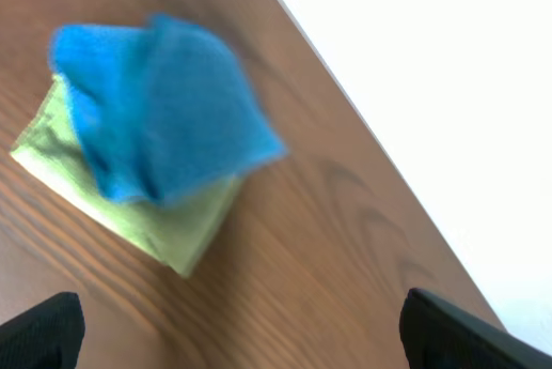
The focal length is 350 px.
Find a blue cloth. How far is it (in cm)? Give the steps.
Position in the image: (174, 133)
Edges: (133, 28), (199, 188)
Apparent span = √((199 - 133)² + (188 - 28)²) = 173 px
Real span ≈ 14.3 cm
Depth = focal length · real span / apparent span = 350 · 14.3 / 173 = 28.9 cm
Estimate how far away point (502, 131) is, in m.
0.411
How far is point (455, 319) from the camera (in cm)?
7.2
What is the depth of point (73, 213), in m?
0.267
